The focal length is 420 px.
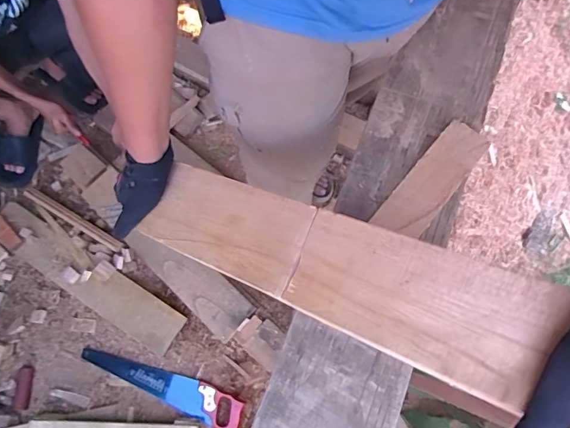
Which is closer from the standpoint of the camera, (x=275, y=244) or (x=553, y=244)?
(x=275, y=244)

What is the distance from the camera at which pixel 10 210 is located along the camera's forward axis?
119.9cm

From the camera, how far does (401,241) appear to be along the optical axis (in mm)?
452

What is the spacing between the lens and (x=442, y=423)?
1.117 metres

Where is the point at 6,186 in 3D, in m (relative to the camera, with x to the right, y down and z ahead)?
(-0.873, -0.085, 1.245)

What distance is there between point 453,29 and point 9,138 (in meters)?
1.198

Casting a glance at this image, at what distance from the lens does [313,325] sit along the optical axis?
20.91 inches

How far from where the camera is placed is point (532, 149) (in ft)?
5.352

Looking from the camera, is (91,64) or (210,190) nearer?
(210,190)

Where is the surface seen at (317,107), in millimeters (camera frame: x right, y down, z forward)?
(44, -147, 578)

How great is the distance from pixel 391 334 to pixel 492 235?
4.390 ft

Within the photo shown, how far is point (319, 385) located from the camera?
1.678 ft

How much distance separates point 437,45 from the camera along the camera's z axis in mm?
654

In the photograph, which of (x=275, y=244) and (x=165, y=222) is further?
(x=165, y=222)

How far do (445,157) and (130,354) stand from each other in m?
0.950

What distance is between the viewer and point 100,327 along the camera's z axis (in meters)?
1.134

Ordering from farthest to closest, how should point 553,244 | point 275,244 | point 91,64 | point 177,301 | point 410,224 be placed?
point 553,244, point 177,301, point 91,64, point 410,224, point 275,244

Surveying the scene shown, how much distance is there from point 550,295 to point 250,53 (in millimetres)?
396

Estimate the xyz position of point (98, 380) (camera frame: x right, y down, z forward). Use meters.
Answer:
(-0.511, 0.455, 1.108)

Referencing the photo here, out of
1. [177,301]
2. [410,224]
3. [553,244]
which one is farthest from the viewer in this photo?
[553,244]

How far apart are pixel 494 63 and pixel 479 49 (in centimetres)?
3.1

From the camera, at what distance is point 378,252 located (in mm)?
457

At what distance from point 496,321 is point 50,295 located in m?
1.158
